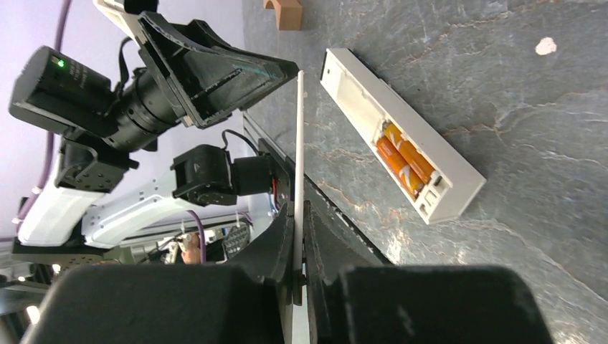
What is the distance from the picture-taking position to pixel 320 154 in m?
0.334

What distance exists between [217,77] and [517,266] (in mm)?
241

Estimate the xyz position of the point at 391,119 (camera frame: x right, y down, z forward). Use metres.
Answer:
(0.050, -0.030, 0.174)

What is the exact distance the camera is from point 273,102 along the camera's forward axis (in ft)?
1.613

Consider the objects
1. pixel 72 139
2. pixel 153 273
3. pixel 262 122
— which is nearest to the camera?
pixel 153 273

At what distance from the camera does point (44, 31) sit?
0.584 m

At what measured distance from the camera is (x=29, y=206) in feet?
1.390

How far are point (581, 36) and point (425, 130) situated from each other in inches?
2.90

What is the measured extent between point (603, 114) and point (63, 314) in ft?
0.478

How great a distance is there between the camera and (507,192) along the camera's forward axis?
0.136 m

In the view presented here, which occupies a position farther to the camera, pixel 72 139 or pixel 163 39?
pixel 72 139

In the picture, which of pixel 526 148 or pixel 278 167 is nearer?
pixel 526 148

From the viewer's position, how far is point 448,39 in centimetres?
15.6

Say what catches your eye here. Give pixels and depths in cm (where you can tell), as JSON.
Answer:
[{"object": "tan arch", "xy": [282, 11]}, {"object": "white remote control", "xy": [459, 182], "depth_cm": 13.8}, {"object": "thin white cover plate", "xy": [298, 143]}]

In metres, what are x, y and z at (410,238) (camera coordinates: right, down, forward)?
(0.072, 0.044, 0.205)

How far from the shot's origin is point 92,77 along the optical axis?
0.923 ft

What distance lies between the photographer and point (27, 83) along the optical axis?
10.04 inches

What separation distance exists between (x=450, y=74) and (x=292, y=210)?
0.353ft
